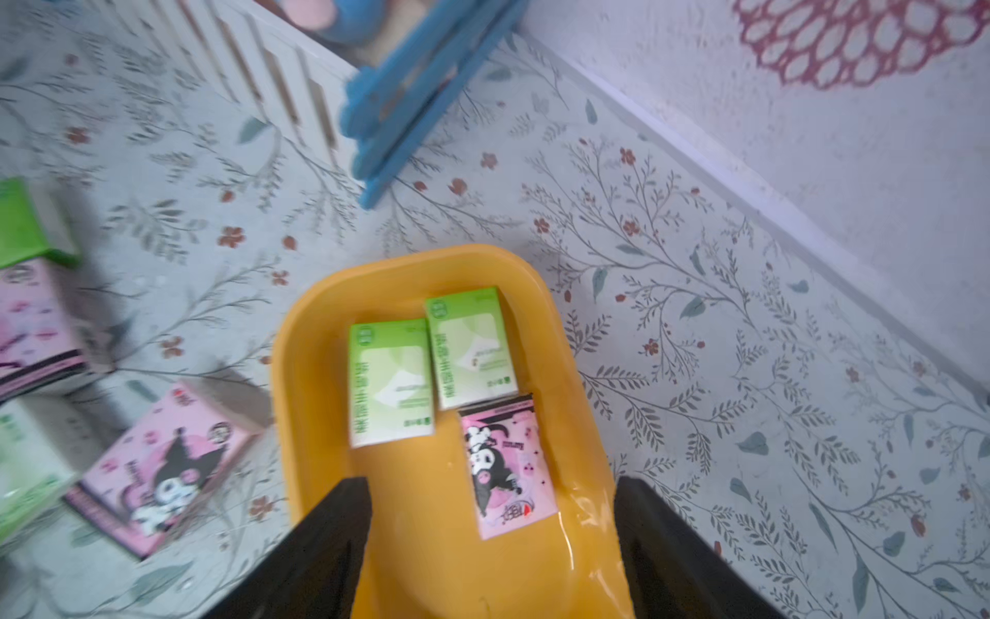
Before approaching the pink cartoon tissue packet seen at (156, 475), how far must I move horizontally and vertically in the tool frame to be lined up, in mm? left: 184 mm, then down: 75 mm
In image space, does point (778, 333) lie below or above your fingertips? above
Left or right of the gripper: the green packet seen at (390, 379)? left
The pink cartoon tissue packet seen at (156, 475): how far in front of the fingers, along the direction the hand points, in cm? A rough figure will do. 7 cm
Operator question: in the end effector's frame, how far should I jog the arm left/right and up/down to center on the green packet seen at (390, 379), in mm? left: 67 mm, then down: 53 mm
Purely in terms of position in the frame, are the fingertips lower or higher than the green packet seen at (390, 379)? lower
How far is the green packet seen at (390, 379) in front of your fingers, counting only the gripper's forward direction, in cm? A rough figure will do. 12 cm
